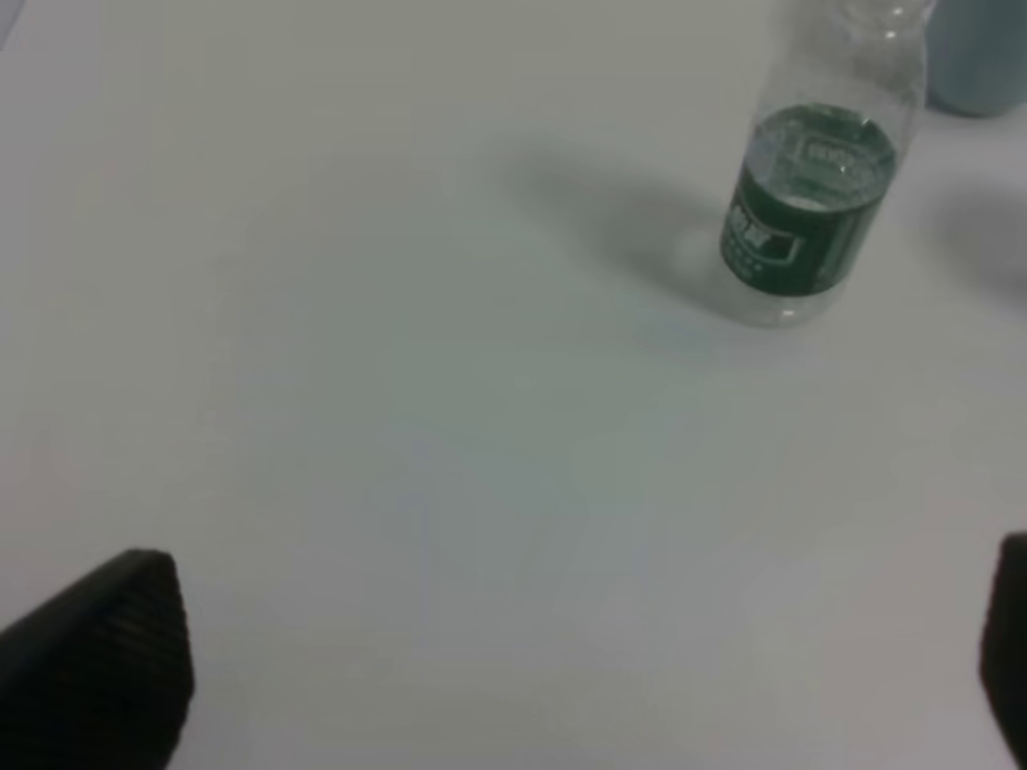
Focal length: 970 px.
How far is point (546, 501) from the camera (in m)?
0.367
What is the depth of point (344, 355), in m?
0.405
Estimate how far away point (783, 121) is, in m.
0.341
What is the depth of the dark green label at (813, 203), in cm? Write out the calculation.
Real size ≈ 5.0 cm
Endpoints: (742, 175), (869, 226)
Apparent size = √((869 - 742)² + (226 - 175)²) = 137 px
Depth = focal length · real size / apparent size = 970 · 5.0 / 137 = 35.4 cm
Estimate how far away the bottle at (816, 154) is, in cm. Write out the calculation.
Real size ≈ 5.1 cm
Endpoints: (753, 135), (893, 178)
Apparent size = √((893 - 753)² + (178 - 135)²) = 146 px
Depth = focal length · real size / apparent size = 970 · 5.1 / 146 = 33.9 cm
